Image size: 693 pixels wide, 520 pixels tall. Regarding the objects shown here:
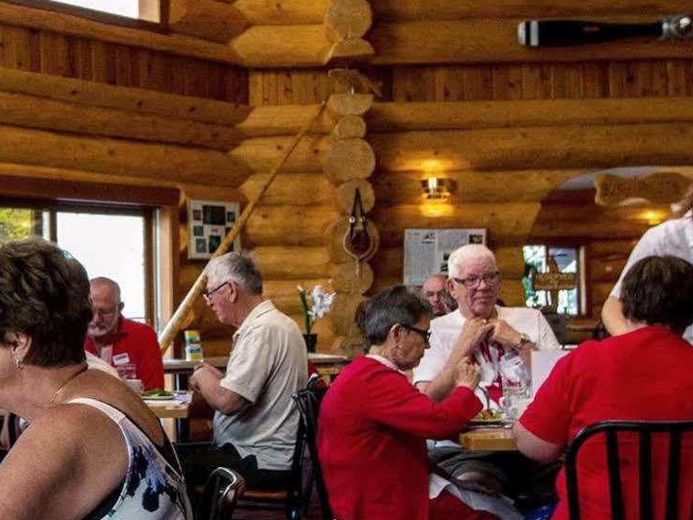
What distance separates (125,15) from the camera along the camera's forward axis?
987cm

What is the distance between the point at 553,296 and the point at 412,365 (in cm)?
1197

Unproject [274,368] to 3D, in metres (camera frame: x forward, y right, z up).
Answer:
(5.86, -0.34, -0.51)

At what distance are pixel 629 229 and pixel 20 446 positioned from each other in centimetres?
1589

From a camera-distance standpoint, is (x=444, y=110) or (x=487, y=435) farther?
(x=444, y=110)

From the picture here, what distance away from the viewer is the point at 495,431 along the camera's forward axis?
4669 mm

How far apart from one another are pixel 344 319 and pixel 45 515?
8785 millimetres

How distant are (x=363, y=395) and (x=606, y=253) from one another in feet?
45.3

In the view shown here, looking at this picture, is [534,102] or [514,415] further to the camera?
[534,102]

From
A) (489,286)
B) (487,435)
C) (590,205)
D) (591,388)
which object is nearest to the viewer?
(591,388)

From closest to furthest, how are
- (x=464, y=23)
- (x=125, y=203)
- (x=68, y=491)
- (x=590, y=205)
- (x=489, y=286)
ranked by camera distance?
(x=68, y=491) → (x=489, y=286) → (x=125, y=203) → (x=464, y=23) → (x=590, y=205)

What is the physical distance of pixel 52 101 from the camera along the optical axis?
9045 millimetres

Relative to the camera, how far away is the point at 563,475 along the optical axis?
3.90 meters

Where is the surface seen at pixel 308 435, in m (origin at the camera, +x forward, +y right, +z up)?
(5.23, -0.17, -0.73)

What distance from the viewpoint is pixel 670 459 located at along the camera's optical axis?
3.62 m

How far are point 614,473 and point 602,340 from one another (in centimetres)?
45

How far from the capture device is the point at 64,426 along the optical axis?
217cm

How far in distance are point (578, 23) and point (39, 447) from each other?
1002cm

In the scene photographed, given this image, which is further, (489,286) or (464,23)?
(464,23)

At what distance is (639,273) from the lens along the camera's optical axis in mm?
3890

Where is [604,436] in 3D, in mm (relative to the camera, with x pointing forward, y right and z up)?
(3733, 717, -504)

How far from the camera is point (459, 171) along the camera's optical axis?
11597 mm

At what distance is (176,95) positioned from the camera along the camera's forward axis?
10.2 meters
